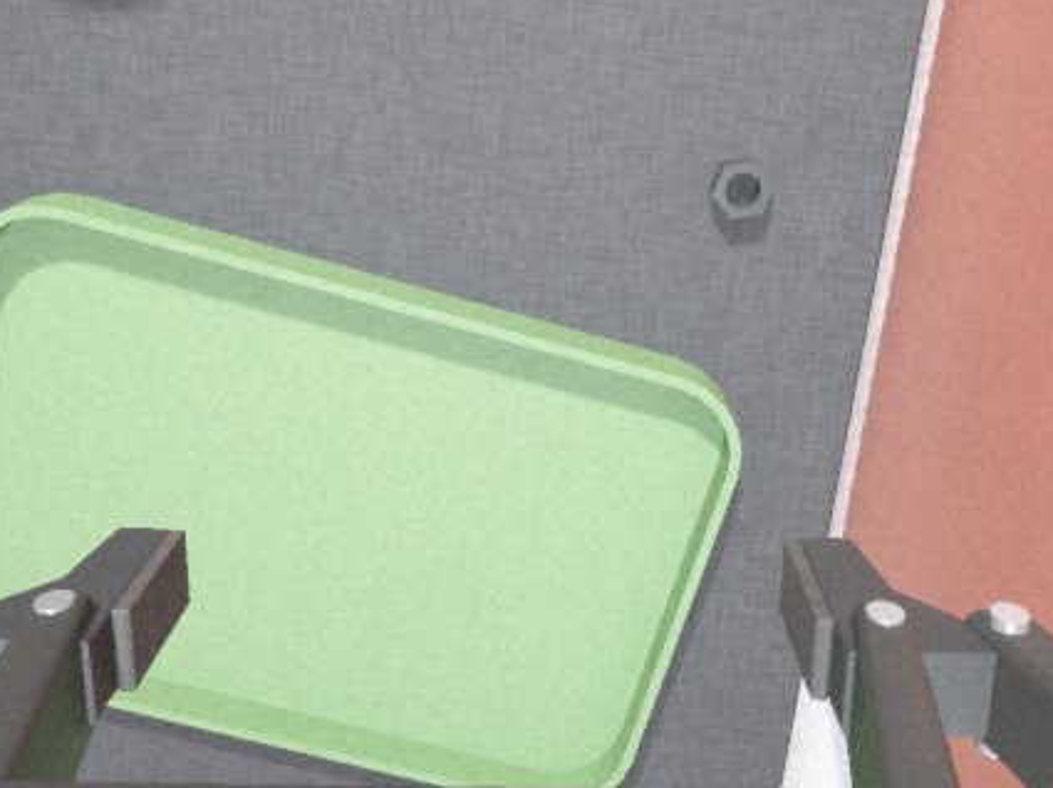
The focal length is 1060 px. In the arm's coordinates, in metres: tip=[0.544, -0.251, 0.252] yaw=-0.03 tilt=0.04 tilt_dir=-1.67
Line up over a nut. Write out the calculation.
Nut: pixel (747, 204)
Where the gripper would land: (535, 195)
Offset right in the picture ≈ 0.076 m
Offset up in the picture ≈ -0.001 m
Picture right, in the arm's axes = (cos(yaw), sin(yaw)) = (cos(-0.03), sin(-0.03)) = (1.000, -0.030)
Picture up, in the arm's axes = (-sin(yaw), cos(yaw)) = (0.030, 1.000)
Move = offset right · picture right + offset up · picture up = 0.076 · (1.000, -0.030) + (-0.001) · (0.030, 1.000) = (0.076, -0.003) m
Goal = tip + move = (0.544, -0.251) + (0.076, -0.003) = (0.620, -0.254) m
Distance to move = √(0.076² + (-0.003)²) = 0.076 m
Lined up to begin with (within 0.02 m)? 0.076 ≥ 0.02, so no
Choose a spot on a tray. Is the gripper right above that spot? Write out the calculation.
Tray: pixel (330, 491)
Where the gripper would land: (535, 195)
Offset right in the picture ≈ -0.079 m
Offset up in the picture ≈ -0.120 m
Picture right, in the arm's axes = (cos(yaw), sin(yaw)) = (cos(-0.03), sin(-0.03)) = (1.000, -0.030)
Picture up, in the arm's axes = (-sin(yaw), cos(yaw)) = (0.030, 1.000)
Move = offset right · picture right + offset up · picture up = -0.079 · (1.000, -0.030) + (-0.120) · (0.030, 1.000) = (-0.083, -0.118) m
Goal = tip + move = (0.544, -0.251) + (-0.083, -0.118) = (0.461, -0.369) m
Distance to move = √((-0.083)² + (-0.118)²) = 0.144 m
Lined up (within 0.02 m)? 0.144 ≥ 0.02, so no
